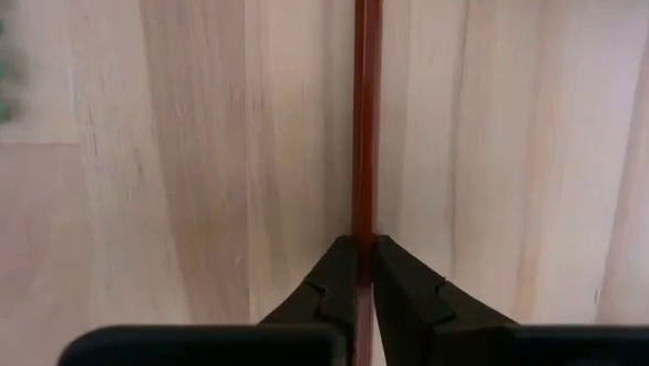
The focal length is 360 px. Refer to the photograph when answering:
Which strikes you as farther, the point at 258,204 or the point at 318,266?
the point at 258,204

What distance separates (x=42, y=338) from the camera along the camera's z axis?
0.350ft

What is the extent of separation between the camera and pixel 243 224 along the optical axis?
0.104m

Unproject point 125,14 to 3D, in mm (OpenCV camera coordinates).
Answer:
(-51, -43, 93)

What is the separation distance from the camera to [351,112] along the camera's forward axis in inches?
3.93

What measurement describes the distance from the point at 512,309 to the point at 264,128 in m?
0.096

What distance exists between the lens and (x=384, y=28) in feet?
0.315

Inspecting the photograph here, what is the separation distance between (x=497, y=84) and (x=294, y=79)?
0.057 m

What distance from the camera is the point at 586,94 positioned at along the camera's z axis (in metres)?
0.102

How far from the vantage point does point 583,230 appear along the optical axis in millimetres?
110

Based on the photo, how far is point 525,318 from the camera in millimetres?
114

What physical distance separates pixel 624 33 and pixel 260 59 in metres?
0.102

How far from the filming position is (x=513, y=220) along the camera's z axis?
4.24 inches

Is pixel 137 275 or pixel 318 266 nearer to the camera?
pixel 318 266

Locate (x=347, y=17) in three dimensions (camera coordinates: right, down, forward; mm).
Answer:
(6, -44, 95)

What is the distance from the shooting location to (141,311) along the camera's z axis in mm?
107

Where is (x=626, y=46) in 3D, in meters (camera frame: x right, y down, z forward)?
(0.086, -0.039, 0.100)

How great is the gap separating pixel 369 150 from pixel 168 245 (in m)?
0.063

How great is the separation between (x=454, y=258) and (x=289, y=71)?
7.3 cm

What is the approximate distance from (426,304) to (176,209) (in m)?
0.072
